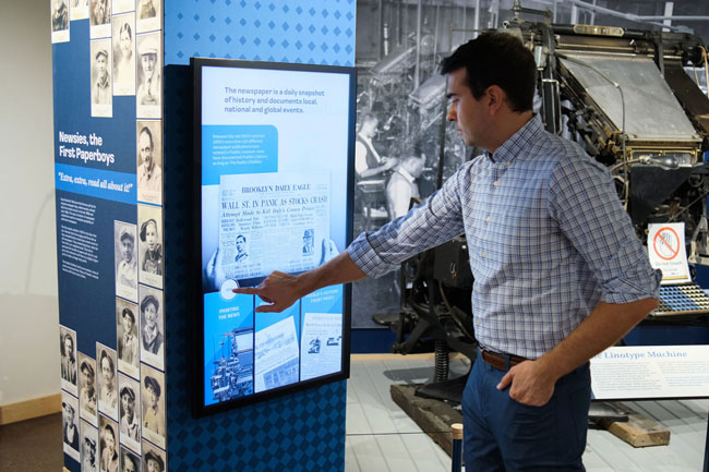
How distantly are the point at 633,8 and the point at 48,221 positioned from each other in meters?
4.56

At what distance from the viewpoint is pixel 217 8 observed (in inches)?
109

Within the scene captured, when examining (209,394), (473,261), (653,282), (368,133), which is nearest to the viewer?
(653,282)

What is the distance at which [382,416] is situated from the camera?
16.6ft

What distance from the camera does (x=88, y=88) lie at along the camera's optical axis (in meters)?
3.16

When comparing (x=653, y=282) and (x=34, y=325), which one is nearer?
(x=653, y=282)

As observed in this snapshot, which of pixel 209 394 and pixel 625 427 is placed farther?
pixel 625 427

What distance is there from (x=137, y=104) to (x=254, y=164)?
18.5 inches

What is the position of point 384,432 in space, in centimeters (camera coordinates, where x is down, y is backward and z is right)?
(120, -481, 18)

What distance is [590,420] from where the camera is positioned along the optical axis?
4922 mm

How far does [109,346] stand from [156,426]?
18.9 inches

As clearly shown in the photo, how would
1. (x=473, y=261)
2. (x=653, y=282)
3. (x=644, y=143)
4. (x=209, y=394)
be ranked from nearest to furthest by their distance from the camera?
(x=653, y=282)
(x=473, y=261)
(x=209, y=394)
(x=644, y=143)

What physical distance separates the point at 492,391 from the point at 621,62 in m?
3.38

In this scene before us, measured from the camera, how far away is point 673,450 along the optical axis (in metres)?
4.59

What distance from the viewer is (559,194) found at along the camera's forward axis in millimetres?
2041

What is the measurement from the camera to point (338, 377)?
3.33 metres

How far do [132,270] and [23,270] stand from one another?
1946mm

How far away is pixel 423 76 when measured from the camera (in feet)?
19.4

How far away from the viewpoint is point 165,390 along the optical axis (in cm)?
289

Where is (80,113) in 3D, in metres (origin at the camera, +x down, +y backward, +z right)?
(-0.51, -3.26, -1.14)

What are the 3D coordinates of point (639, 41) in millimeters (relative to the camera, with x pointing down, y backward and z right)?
(-1262, -5102, 1854)

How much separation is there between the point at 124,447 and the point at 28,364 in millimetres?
1803

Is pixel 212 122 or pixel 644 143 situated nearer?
pixel 212 122
